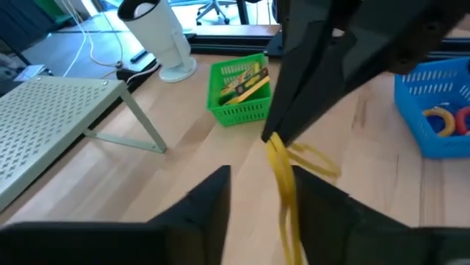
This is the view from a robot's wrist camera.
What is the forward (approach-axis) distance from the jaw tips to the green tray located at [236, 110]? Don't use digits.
thirty-one centimetres
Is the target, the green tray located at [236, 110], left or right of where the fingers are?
left
